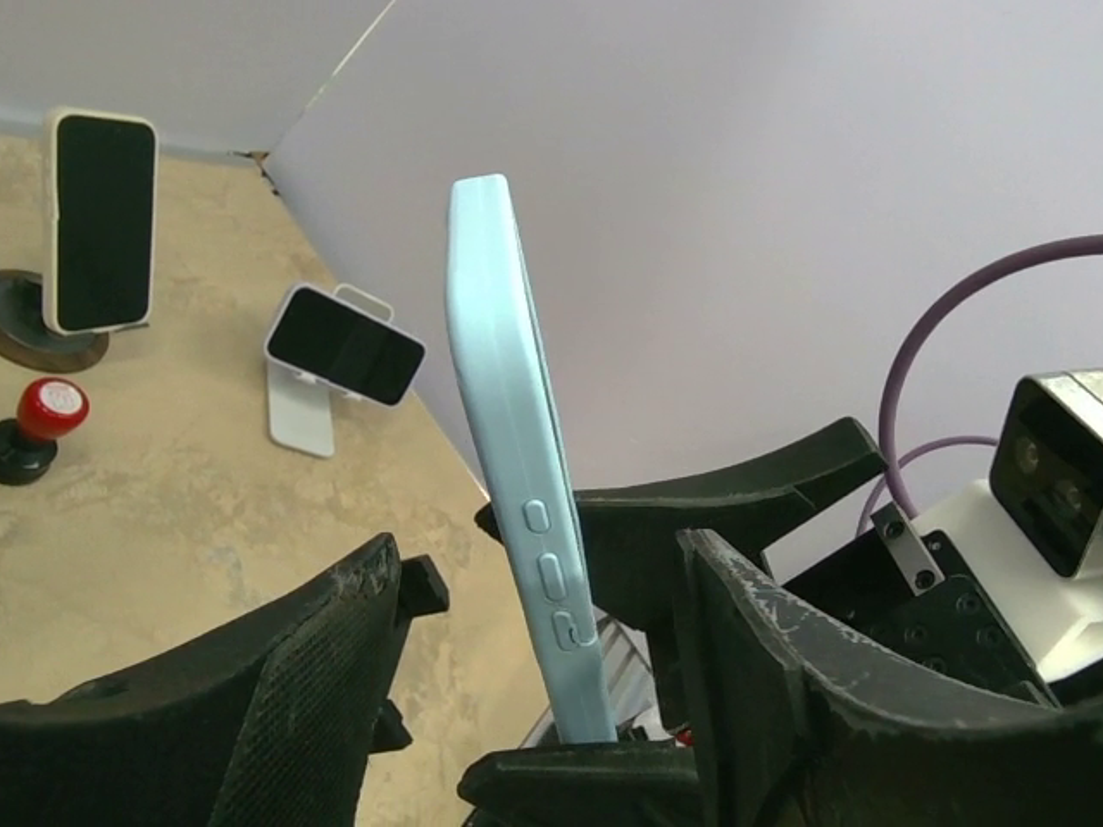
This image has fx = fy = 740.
**Question:** What's the grasp width for the phone seen at (97,145)?
(a) 14.9 centimetres
(b) 32.0 centimetres
(c) 6.9 centimetres
(d) 68.9 centimetres
**Answer:** c

**Question:** What depth does the camera see the phone seen at (97,145) at?
(a) 31.5 centimetres
(b) 47.9 centimetres
(c) 20.7 centimetres
**Answer:** b

**Question:** How far does the red-topped knob seen at (52,412) lie from the point of view of this shot?
(a) 91.4 centimetres
(b) 63.8 centimetres
(c) 44.5 centimetres
**Answer:** c

